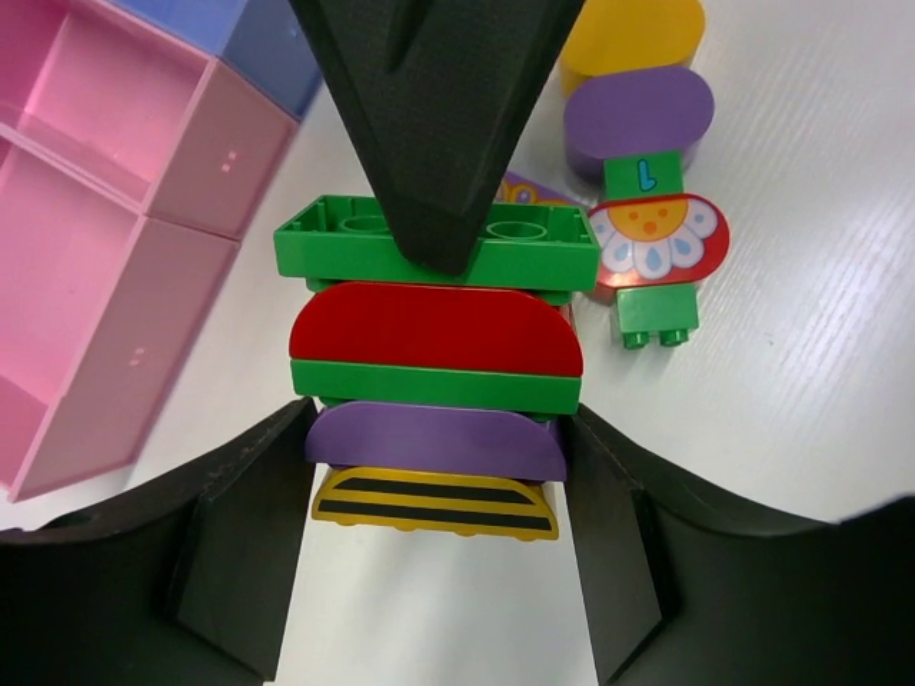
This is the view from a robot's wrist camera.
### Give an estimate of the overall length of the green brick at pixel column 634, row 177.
3.2 cm

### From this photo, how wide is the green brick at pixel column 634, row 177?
1.8 cm

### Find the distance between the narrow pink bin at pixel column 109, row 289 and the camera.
24.5 cm

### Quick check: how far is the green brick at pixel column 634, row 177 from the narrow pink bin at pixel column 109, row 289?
23.4 cm

